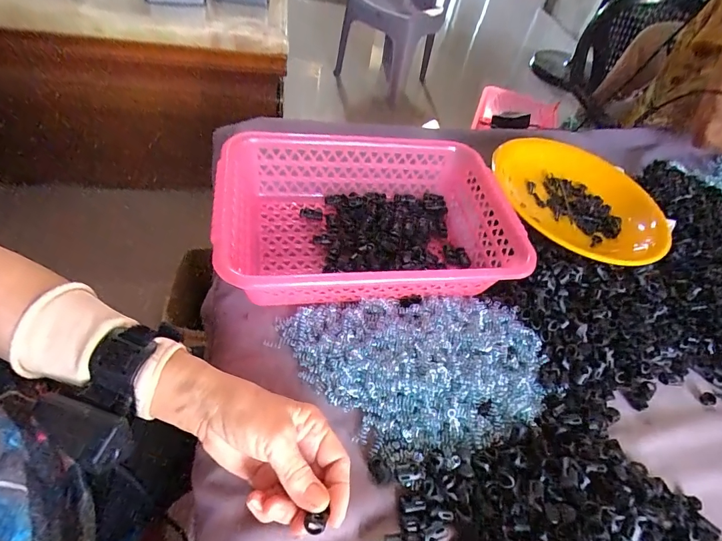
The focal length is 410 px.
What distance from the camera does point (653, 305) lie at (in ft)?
1.50

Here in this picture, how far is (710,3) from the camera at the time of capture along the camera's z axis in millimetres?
726

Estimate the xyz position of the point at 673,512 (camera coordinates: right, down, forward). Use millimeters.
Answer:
(246, 191, 319)

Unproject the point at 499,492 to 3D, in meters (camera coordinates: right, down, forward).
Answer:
(0.103, 0.164, 0.300)

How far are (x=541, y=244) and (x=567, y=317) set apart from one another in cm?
8.8

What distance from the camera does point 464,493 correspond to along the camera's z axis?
11.94 inches

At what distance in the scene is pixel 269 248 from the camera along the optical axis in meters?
0.45

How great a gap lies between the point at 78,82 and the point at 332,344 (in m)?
0.82

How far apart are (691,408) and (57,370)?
0.57m

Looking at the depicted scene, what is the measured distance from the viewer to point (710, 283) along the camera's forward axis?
0.49 m

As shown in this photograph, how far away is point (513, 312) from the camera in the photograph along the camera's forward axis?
16.41 inches

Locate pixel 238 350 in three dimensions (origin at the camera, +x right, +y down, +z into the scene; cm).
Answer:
(-11.6, 7.5, 38.3)

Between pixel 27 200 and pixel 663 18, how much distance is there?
133.4 cm

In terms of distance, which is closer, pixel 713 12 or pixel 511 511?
pixel 511 511

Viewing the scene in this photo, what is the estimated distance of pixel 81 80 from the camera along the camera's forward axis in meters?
0.80

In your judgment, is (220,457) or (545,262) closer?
(220,457)

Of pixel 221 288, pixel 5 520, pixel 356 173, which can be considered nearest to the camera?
pixel 5 520

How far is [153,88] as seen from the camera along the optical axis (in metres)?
0.84

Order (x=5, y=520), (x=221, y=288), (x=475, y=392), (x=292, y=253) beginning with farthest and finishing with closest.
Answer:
(x=292, y=253), (x=221, y=288), (x=475, y=392), (x=5, y=520)

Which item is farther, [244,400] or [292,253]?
[292,253]

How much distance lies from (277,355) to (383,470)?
134 millimetres

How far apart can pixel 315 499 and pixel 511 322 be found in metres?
0.25

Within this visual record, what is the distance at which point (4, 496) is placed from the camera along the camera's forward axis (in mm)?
253
